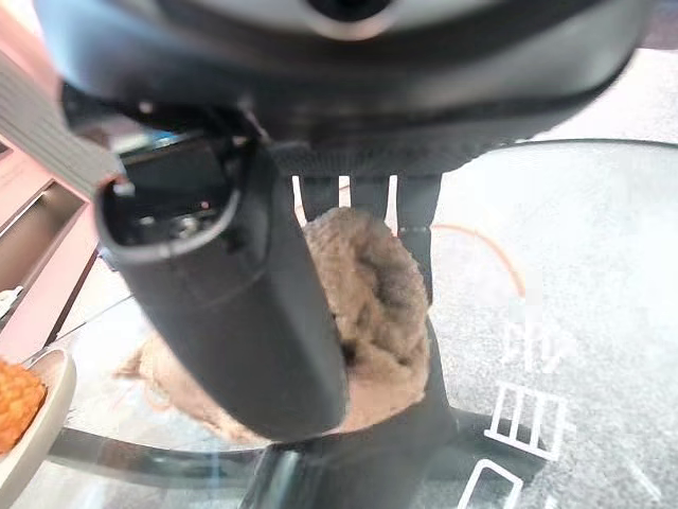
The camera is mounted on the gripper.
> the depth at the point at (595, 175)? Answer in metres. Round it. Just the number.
0.16
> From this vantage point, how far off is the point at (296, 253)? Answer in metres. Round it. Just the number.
0.06
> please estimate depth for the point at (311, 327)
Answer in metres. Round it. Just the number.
0.07
